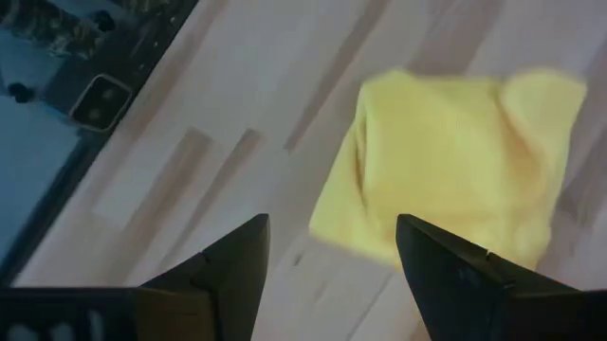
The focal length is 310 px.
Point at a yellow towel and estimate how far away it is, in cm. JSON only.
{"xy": [451, 156], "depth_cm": 24.5}
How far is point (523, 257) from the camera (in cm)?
24.9
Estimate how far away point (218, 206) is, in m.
0.268
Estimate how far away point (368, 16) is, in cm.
27.0
